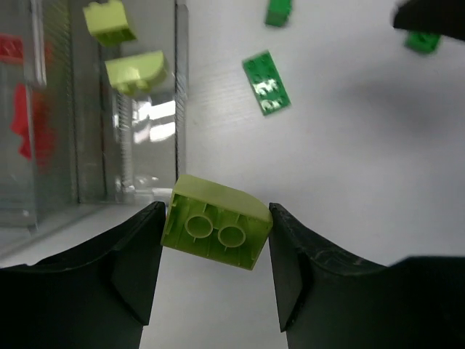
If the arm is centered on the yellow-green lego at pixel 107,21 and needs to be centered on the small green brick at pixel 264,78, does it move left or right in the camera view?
right
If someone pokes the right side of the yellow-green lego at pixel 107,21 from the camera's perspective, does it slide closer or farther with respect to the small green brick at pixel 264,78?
farther
